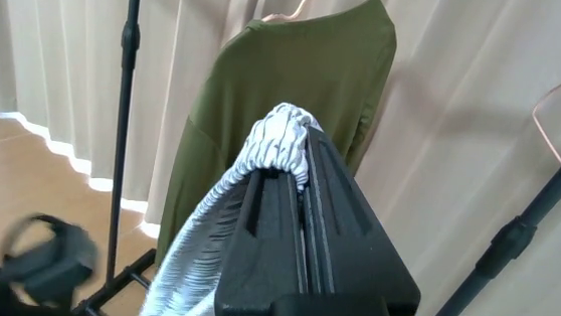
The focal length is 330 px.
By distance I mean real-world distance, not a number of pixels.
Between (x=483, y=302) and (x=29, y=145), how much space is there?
159.6 cm

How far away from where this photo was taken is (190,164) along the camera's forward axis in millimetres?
475

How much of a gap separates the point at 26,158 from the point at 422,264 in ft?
4.594

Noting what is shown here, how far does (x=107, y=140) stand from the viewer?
986 millimetres

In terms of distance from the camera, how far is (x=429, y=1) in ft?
1.748

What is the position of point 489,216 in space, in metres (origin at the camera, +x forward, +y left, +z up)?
(0.660, -0.419, -0.118)

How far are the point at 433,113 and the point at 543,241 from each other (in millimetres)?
330

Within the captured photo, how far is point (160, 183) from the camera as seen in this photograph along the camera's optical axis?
3.224 feet

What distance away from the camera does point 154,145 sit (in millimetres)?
931

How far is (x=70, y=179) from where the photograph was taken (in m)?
1.182

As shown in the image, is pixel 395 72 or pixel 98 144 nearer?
pixel 395 72

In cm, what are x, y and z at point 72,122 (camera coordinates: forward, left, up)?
(100.8, 65.7, 11.3)

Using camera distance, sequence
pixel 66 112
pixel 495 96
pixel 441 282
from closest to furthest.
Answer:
pixel 495 96 → pixel 441 282 → pixel 66 112

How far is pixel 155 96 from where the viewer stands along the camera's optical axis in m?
0.843

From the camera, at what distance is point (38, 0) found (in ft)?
2.708

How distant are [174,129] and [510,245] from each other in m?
0.757

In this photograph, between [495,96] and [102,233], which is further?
[102,233]

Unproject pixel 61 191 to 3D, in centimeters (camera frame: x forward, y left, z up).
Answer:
(113.7, 77.8, -12.0)

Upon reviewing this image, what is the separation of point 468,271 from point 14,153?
154.1 cm

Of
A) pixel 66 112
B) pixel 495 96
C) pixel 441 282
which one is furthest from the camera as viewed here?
pixel 66 112

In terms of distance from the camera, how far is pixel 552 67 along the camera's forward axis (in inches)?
20.29

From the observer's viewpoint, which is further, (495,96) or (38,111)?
(38,111)

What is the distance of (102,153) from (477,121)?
1016 mm
